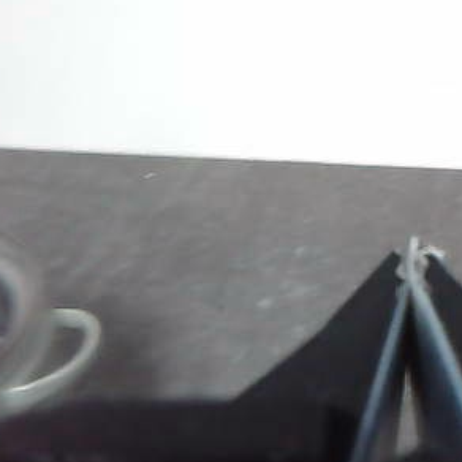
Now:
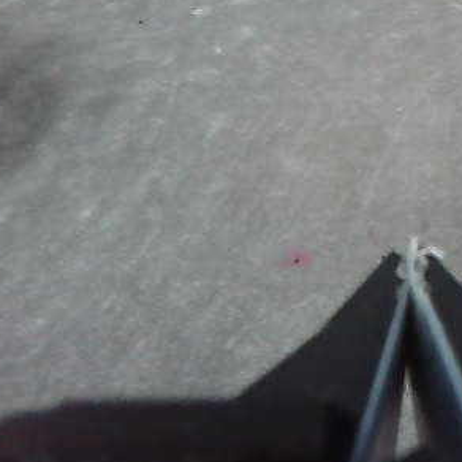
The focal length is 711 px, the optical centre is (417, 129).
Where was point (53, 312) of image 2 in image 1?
out of view
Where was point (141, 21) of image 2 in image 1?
[222, 307]
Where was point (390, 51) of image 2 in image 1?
hidden
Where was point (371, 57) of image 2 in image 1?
hidden
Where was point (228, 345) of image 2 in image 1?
out of view
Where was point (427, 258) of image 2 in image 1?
on the gripper
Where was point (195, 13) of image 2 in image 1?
[263, 304]
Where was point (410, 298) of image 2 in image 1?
on the gripper
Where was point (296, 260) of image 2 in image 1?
out of view
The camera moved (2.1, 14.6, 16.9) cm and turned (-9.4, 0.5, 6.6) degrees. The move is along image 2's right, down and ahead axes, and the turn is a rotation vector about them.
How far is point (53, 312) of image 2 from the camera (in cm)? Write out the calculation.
In image 1: out of view, so can't triangulate
Depth ≈ 27.6 cm
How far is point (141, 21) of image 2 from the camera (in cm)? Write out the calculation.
In image 1: (222, 307)
Lens distortion: small
With the camera's turn undone = (222, 307) rotated by (9.4, -0.5, -6.6) degrees = (236, 208)
Parallax in y = 208 - 21 = 187 px
Pixels from centre = 208 - 129 = 79 px
Depth = (focal length · move down - pixels from centre · move ahead) / parallax = (711 · 14.6 - 79 · 16.9) / 187 = (10380.6 - 1335.1) / 187 = 9045.5 / 187 = 48.4 cm
